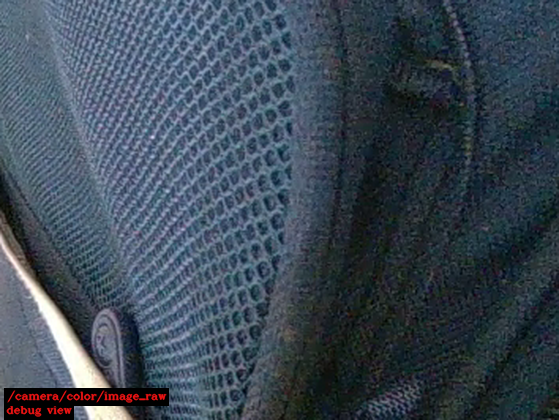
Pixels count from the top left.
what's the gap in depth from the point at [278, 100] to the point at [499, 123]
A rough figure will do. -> 2 cm.
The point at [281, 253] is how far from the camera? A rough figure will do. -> 7 cm.
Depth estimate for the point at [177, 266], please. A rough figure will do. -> 9 cm.
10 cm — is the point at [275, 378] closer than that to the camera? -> Yep.
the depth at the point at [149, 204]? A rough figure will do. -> 9 cm.
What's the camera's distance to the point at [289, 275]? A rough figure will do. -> 7 cm.
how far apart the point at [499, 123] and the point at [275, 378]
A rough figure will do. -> 5 cm.
